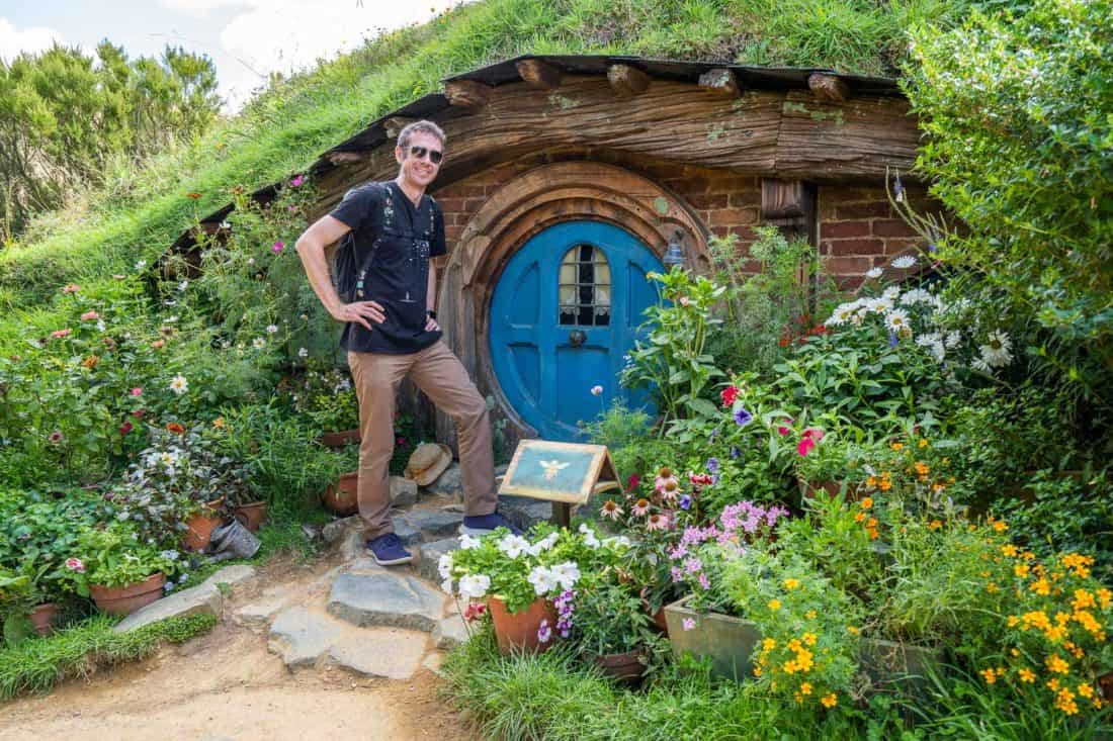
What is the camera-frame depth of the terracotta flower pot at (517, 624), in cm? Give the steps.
Edges: (491, 619), (555, 619)
Actual size across the line of sight ≈ 26.7 cm
Size in the image = 555 − 491 = 64 px
Focal length ≈ 860 px
Depth = focal length × actual size ÷ size in the image = 860 × 26.7 ÷ 64 = 358.8 cm
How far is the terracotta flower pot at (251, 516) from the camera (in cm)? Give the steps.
Edges: (235, 516), (267, 516)
Actual size across the line of sight ≈ 20.9 cm
Size in the image = 267 − 235 = 32 px
Depth = focal length × actual size ÷ size in the image = 860 × 20.9 ÷ 32 = 561.7 cm
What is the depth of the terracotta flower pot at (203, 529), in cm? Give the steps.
Edges: (219, 498), (189, 551)
Actual size across the line of sight ≈ 37.2 cm
Size in the image = √((219 − 189)² + (551 − 498)²) = 61 px
Depth = focal length × actual size ÷ size in the image = 860 × 37.2 ÷ 61 = 524.5 cm
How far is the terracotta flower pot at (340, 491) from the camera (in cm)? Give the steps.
Edges: (342, 473), (342, 516)
Actual size across the line of sight ≈ 28.9 cm
Size in the image = 516 − 473 = 43 px
Depth = focal length × actual size ÷ size in the image = 860 × 28.9 ÷ 43 = 578.0 cm
